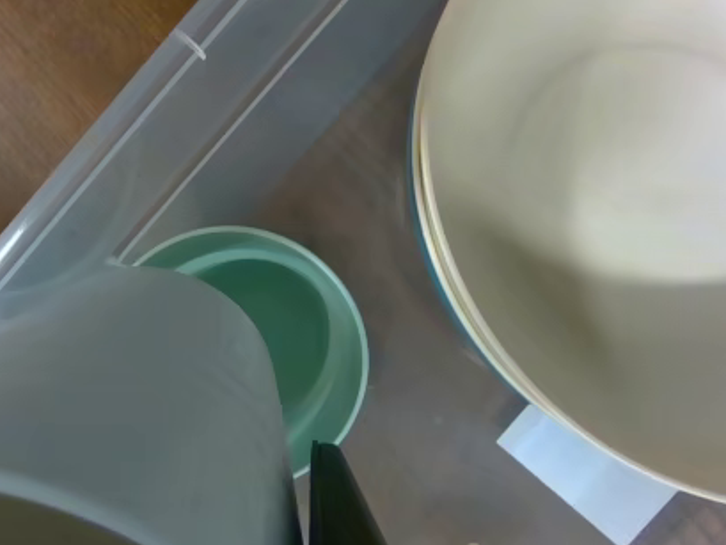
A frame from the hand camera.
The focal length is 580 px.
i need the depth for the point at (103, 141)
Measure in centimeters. 11.7 centimeters
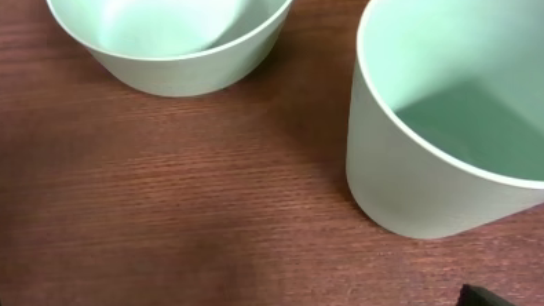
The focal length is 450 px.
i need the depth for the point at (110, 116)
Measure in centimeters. 21.3 centimeters
